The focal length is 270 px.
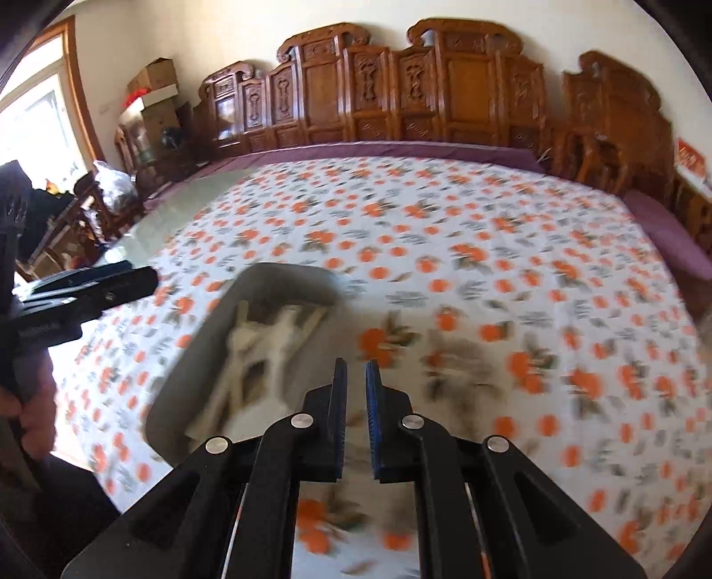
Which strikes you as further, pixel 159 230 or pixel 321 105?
pixel 321 105

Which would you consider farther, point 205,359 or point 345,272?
point 345,272

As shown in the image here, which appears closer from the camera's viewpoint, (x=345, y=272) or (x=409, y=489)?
(x=409, y=489)

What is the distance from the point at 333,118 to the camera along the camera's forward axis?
1143mm

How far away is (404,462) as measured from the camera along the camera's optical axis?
65 millimetres

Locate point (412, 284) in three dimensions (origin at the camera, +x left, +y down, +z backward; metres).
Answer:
(-0.063, -0.017, -0.295)

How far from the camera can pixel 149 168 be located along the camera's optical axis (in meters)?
1.23

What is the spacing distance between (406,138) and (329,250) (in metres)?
1.02

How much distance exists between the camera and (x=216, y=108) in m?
1.30

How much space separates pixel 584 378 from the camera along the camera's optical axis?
0.593 feet

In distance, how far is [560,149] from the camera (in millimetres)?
624

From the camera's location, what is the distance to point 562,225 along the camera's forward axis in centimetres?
34.0

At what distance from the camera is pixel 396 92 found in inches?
38.15

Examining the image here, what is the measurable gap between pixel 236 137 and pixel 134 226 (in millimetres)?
1075

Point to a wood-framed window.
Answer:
[40, 120]

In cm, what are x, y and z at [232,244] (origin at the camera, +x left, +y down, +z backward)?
(20.2, -9.3, -41.8)

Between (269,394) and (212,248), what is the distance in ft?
1.06

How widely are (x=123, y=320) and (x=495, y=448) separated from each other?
0.51 m
